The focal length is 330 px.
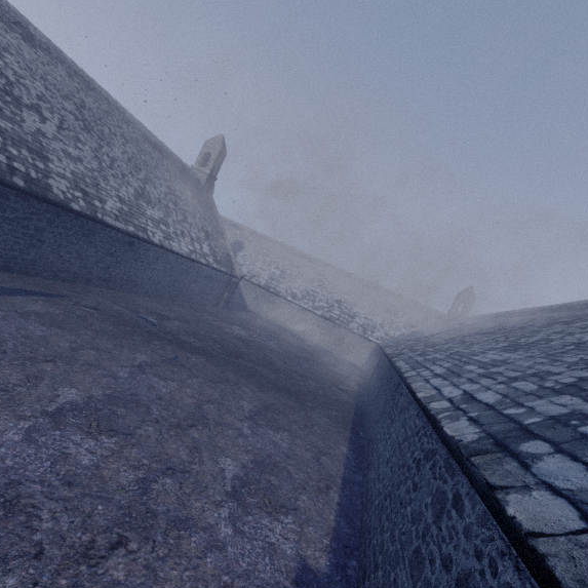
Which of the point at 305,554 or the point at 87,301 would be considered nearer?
the point at 305,554

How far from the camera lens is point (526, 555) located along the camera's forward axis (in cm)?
184

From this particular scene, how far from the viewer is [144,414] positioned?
665 cm

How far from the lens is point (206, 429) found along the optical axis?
7219 millimetres

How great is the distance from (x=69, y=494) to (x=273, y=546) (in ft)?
9.68

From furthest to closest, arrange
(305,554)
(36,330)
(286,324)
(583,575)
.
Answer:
(286,324)
(36,330)
(305,554)
(583,575)

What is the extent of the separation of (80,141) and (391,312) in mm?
31134

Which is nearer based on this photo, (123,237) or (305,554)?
(305,554)

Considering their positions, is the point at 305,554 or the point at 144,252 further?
the point at 144,252

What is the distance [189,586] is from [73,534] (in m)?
1.45

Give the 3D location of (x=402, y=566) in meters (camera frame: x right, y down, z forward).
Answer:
(1.24, 3.13, 3.69)

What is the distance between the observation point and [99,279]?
1466 centimetres

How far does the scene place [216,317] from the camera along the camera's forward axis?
846 inches

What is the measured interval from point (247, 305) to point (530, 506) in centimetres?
3476

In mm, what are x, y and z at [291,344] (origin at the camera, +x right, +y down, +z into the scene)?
(-181, 4002, 25773)

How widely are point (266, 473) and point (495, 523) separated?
4.99m

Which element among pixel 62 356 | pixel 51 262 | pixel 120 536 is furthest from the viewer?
pixel 51 262

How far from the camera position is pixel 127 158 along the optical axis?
1740 centimetres

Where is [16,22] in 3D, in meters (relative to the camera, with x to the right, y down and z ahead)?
(-11.26, -11.02, 13.45)

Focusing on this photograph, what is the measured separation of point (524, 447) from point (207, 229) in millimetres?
24304

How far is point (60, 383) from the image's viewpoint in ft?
20.7

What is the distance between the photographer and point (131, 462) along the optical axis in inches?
203

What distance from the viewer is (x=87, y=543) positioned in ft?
11.8
